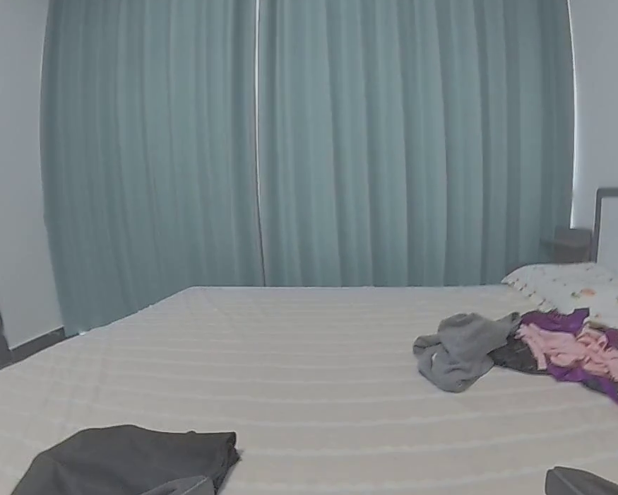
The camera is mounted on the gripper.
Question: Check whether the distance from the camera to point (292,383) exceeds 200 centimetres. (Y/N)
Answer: N

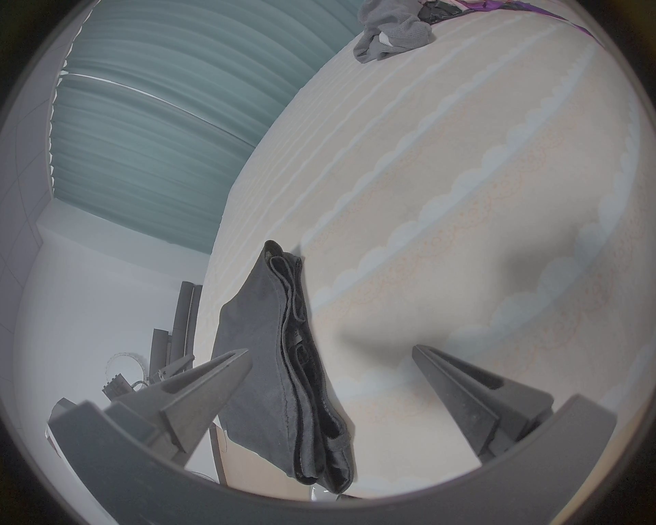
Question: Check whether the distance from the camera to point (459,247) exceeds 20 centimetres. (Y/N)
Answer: N

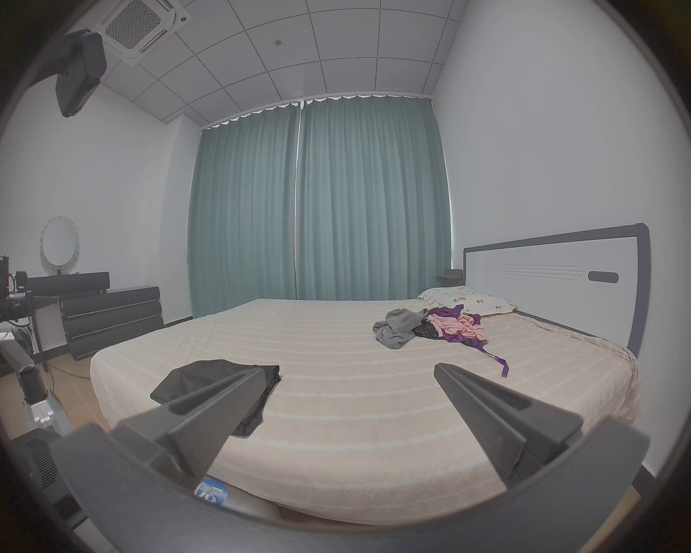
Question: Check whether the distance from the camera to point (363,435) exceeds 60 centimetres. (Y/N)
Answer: N

